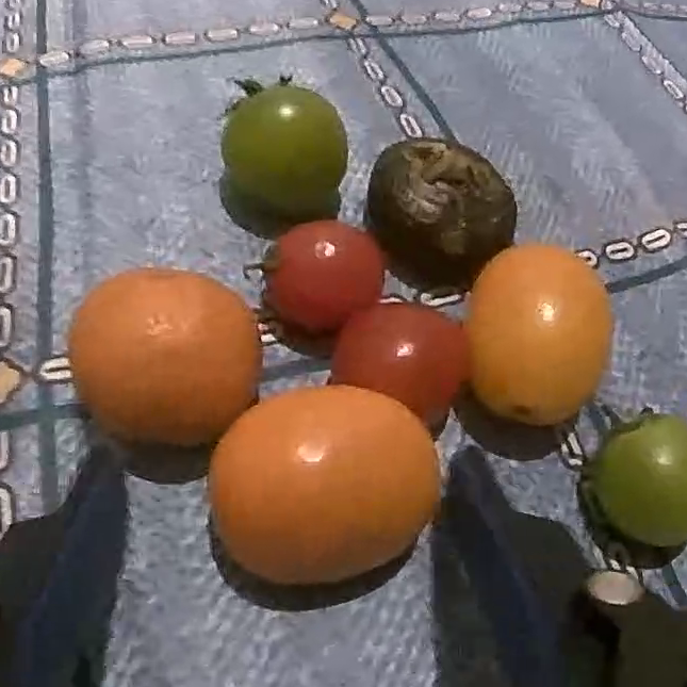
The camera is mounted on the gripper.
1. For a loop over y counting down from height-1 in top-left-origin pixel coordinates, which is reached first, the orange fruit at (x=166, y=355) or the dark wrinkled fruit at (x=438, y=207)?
the orange fruit
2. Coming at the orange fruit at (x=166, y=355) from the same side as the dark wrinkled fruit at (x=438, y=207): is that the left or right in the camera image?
right
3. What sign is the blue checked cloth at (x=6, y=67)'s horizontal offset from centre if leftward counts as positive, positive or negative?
positive
